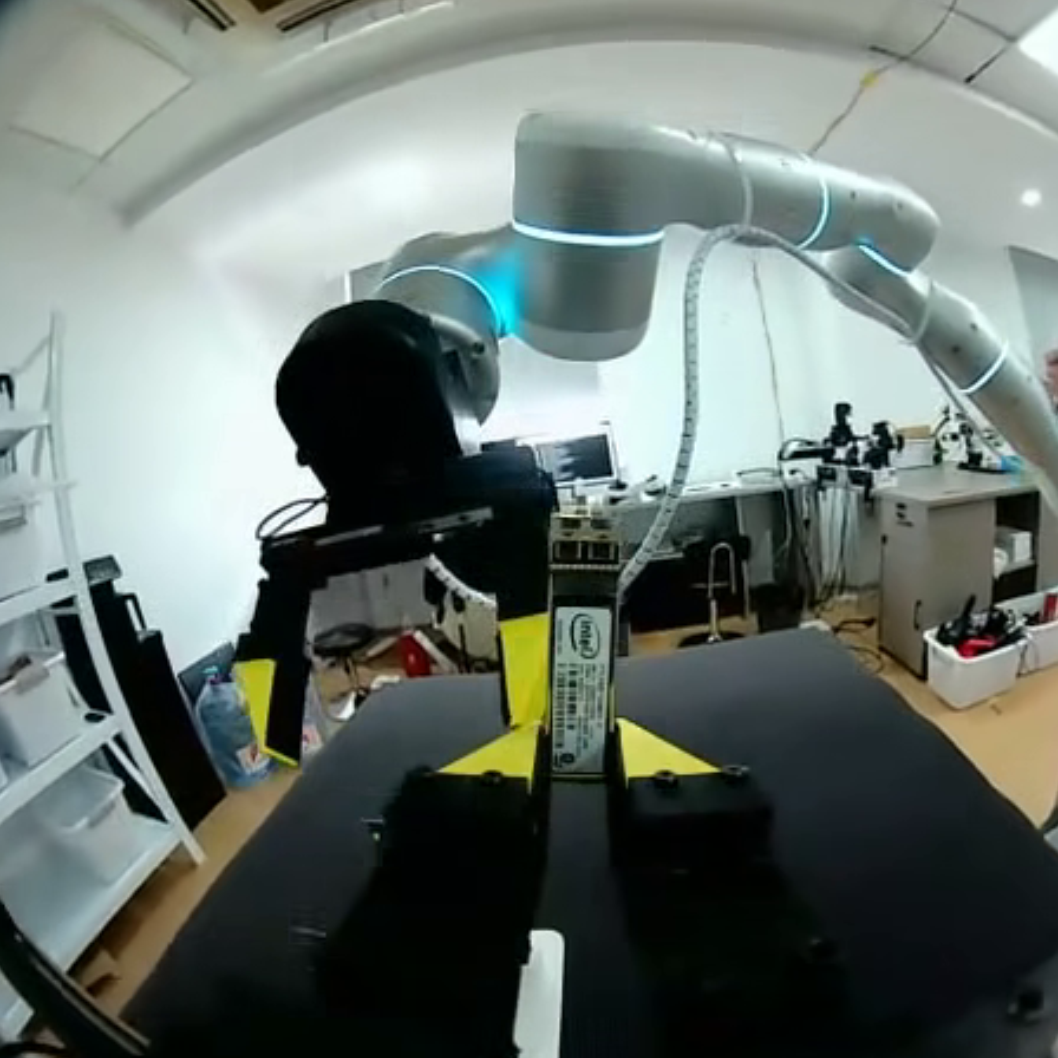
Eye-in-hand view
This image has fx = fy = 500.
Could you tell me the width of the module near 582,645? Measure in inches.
0.5 in
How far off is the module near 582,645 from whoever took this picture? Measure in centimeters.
10.2 cm
